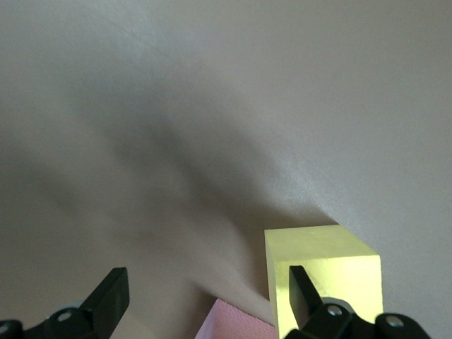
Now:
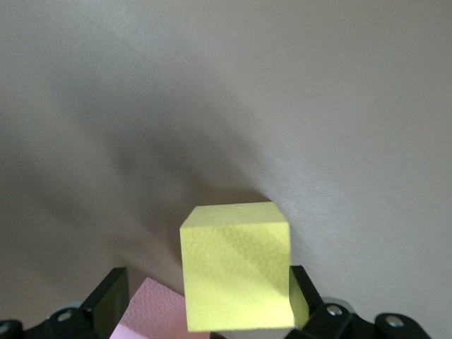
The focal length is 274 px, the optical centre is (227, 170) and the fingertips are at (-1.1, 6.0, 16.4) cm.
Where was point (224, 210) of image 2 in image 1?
[299, 236]
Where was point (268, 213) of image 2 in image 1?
[348, 242]
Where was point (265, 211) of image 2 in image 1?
[342, 238]
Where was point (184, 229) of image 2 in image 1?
[278, 263]
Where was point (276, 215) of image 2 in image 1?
[358, 244]
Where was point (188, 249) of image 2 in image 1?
[283, 282]
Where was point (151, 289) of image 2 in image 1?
[225, 311]
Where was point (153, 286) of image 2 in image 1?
[225, 308]
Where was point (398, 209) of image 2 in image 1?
out of view
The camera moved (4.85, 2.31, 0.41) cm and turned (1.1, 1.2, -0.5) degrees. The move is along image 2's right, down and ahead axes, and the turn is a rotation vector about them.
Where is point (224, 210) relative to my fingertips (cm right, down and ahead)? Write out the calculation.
Same point in image 1: (299, 236)
Lens distortion: small
Without the rotation = (299, 236) rotated by (-1.1, -1.2, 0.5) degrees = (293, 242)
Parallax in x = 293 - 224 = 69 px
Pixels from centre = 293 - 227 = 66 px
Depth = (focal length * move right - pixels from centre * move ahead) / parallax = (274 * 4.85 - 66 * 0.41) / 69 = (1328.9 - 27.06) / 69 = 1301.84 / 69 = 18.9 cm
Right of the camera = (x - centre x) * depth / focal length = (224 - 227) * 18.9 / 274 = -0.2 cm
Down from the camera = (y - centre y) * depth / focal length = (210 - 170) * 18.9 / 274 = 2.8 cm
From the fingertips = (right, down, depth) - fingertips = (-0.2, 2.8, 18.9) - (-1.1, 6.0, 16.4) = (0.9, -3.2, 2.5) cm
Is that point where the fingertips would close? no
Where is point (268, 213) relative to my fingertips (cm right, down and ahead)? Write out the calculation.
Same point in image 1: (348, 242)
Lens distortion: small
Without the rotation = (348, 242) rotated by (-1.1, -1.2, 0.5) degrees = (341, 248)
Parallax in x = 341 - 268 = 73 px
Pixels from centre = 341 - 227 = 114 px
Depth = (focal length * move right - pixels from centre * move ahead) / parallax = (274 * 4.85 - 114 * 0.41) / 73 = (1328.9 - 46.74) / 73 = 1282.16 / 73 = 17.6 cm
Right of the camera = (x - centre x) * depth / focal length = (268 - 227) * 17.6 / 274 = 2.6 cm
Down from the camera = (y - centre y) * depth / focal length = (213 - 170) * 17.6 / 274 = 2.8 cm
From the fingertips = (right, down, depth) - fingertips = (2.6, 2.8, 17.6) - (-1.1, 6.0, 16.4) = (3.7, -3.2, 1.2) cm
Is that point where the fingertips would close? no
